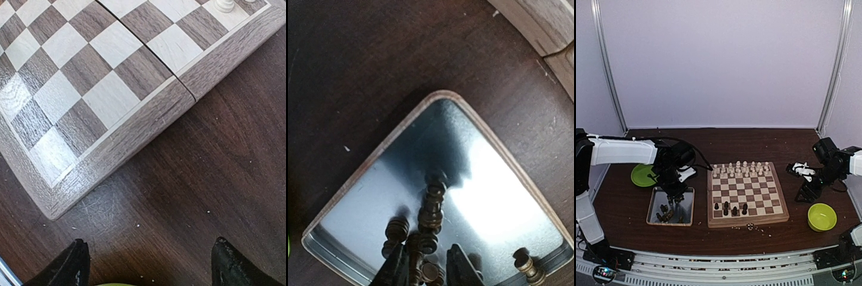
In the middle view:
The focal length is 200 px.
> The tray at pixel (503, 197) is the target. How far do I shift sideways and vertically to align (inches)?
Right 1.9 in, up 0.3 in
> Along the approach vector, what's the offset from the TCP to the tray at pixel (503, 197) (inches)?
1.4 in
